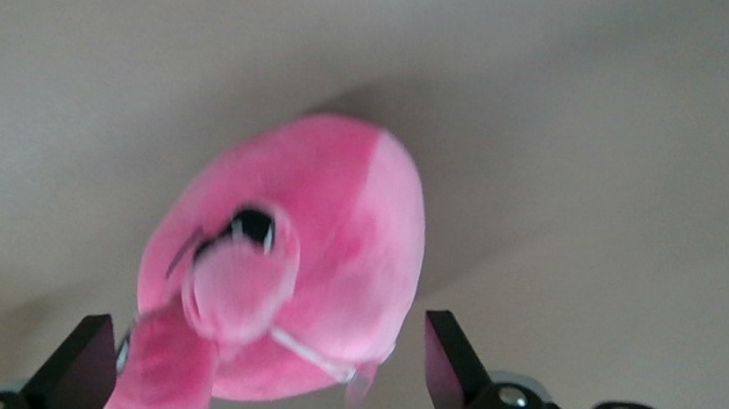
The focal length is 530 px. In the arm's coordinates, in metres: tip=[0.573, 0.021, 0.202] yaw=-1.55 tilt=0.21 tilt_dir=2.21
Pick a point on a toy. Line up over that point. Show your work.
Toy: at (279, 273)
Going straight down, the gripper lands at: (289, 272)
Gap right in the picture ≈ -0.003 m
Gap up in the picture ≈ 0.001 m
Picture right, in the arm's axes = (cos(yaw), sin(yaw)) = (cos(-1.55), sin(-1.55)) = (0.021, -1.000)
Picture up, in the arm's axes = (-sin(yaw), cos(yaw)) = (1.000, 0.021)
Move = gap right · picture right + gap up · picture up = -0.003 · (0.021, -1.000) + 0.001 · (1.000, 0.021) = (0.001, 0.003) m
New position = tip + move = (0.573, 0.021) + (0.001, 0.003) = (0.574, 0.024) m
Distance to move = √(0.001² + 0.003²) = 0.003 m
Lined up before the move (within 0.02 m)? 0.003 < 0.02, so yes
